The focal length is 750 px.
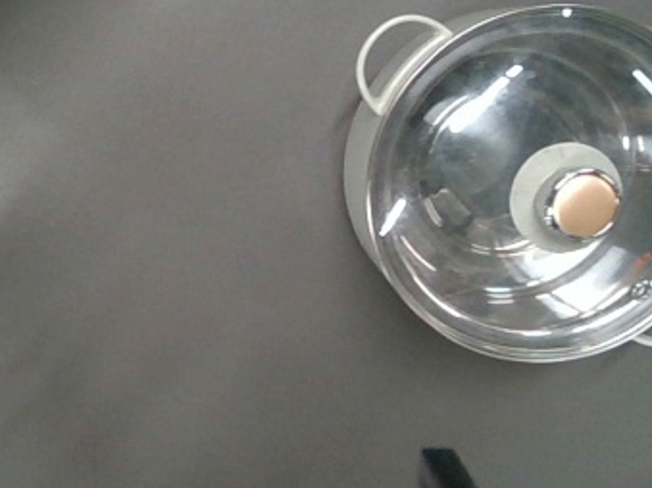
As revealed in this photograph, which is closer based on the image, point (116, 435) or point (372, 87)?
point (372, 87)

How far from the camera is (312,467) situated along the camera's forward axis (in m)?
0.69

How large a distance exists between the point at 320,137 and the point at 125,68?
0.560ft

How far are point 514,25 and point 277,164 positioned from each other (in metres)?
0.22

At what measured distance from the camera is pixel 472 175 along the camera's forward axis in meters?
0.61

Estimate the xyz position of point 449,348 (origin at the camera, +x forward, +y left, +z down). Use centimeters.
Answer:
(67.5, -10.6, 9.1)

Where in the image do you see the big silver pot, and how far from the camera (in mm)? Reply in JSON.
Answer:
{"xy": [547, 183], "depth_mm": 466}

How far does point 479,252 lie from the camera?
0.61m

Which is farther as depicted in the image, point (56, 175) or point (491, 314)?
point (56, 175)

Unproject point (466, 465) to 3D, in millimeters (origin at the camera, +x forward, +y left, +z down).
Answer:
(702, -125, 201)

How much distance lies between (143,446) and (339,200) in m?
0.29

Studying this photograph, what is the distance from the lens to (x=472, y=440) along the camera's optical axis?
0.70 meters

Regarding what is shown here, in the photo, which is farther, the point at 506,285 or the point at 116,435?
the point at 116,435

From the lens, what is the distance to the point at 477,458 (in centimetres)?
70.1

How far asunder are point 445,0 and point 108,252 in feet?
1.15

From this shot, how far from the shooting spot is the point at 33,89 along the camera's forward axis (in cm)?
59.0

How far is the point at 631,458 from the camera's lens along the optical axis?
0.72 meters

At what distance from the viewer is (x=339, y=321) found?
0.66 meters
